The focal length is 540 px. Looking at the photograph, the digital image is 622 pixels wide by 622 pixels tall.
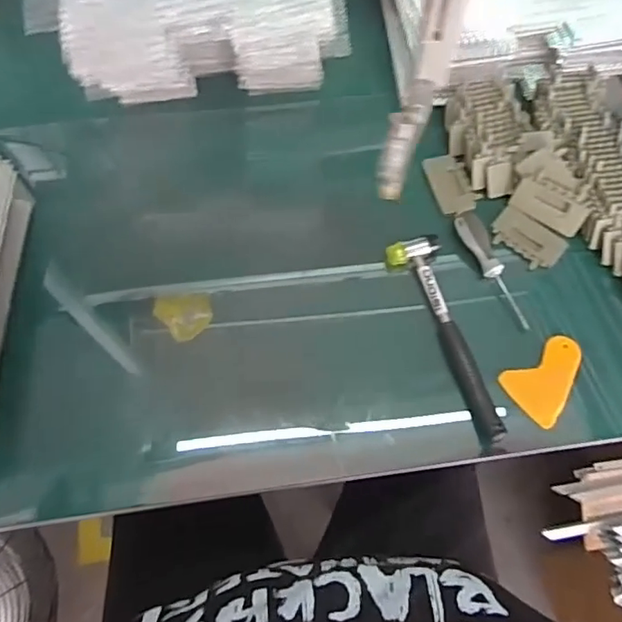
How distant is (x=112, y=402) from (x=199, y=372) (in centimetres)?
26.1

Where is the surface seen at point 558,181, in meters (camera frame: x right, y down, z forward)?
(0.293, -0.153, 0.644)

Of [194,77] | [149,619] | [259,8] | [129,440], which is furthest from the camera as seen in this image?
[129,440]

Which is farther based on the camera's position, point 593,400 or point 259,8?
point 593,400

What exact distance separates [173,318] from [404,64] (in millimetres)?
668

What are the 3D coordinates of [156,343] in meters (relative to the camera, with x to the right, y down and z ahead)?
(-0.433, 0.092, 1.520)

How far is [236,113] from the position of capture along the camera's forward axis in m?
0.77

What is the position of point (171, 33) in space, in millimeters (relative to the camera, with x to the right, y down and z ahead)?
(-148, -294, 576)

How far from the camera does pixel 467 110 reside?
688 millimetres

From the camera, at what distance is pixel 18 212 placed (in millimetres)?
632

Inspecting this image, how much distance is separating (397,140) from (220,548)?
0.72 metres

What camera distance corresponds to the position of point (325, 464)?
837mm

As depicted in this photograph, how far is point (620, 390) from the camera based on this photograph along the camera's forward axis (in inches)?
33.69

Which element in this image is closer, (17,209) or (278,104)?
(17,209)

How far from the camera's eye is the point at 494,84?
0.70 metres

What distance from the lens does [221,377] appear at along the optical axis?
1633mm

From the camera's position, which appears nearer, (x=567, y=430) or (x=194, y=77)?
(x=194, y=77)

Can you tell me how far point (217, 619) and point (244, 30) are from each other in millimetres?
522

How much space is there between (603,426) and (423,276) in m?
0.51

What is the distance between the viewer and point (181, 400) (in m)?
1.59

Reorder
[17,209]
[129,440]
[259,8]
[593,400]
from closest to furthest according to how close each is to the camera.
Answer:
[259,8] < [17,209] < [593,400] < [129,440]

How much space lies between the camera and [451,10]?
0.28 m

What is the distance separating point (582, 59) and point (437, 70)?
53.1 cm
